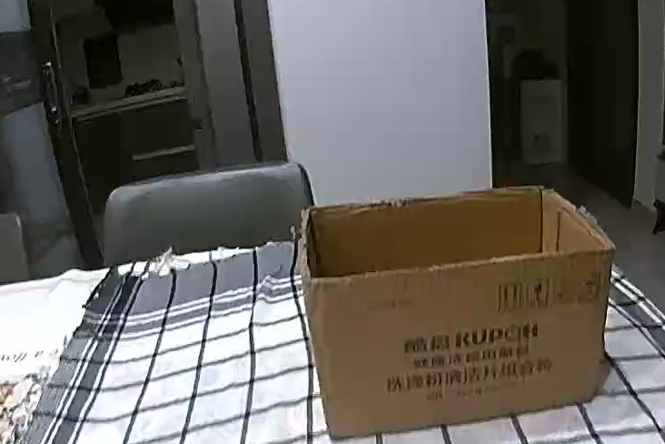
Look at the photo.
<question>Which horizontal direction should the cardboard box at (x=461, y=307) be moved so that it is in the centre of the image, not off to one side?
A) right
B) left</question>
<answer>B</answer>
<question>I'm curious, is the cardboard box at (x=461, y=307) wider than 0.5 metres?
A) No
B) Yes</question>
<answer>A</answer>
